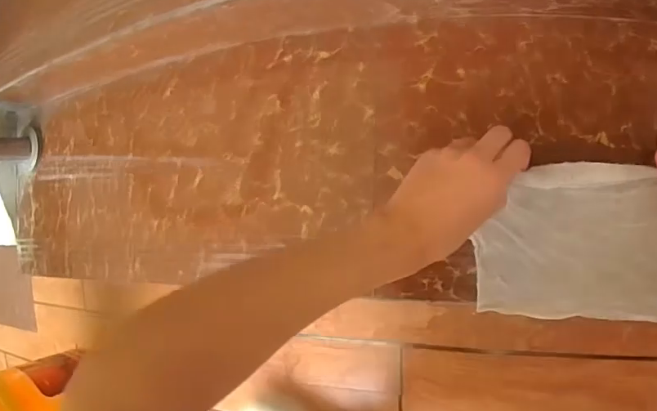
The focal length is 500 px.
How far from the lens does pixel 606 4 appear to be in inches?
15.99

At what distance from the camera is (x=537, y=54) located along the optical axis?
1.563 ft

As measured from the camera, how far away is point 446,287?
20.50 inches

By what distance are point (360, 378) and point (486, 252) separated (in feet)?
1.127

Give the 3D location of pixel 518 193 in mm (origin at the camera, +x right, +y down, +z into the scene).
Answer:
(188, -14, 473)

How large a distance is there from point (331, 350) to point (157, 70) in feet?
1.649

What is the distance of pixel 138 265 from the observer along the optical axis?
73.4cm

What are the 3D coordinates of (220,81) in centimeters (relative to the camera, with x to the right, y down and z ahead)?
(-15.4, -16.6, 65.9)

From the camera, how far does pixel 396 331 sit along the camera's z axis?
2.341 ft

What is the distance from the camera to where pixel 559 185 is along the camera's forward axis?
1.424 feet

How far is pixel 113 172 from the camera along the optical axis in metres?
0.758

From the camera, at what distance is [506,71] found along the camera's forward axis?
49.2 cm

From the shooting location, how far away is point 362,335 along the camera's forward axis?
73.6cm

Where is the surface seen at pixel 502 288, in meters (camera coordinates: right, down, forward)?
(0.180, 0.085, 0.493)
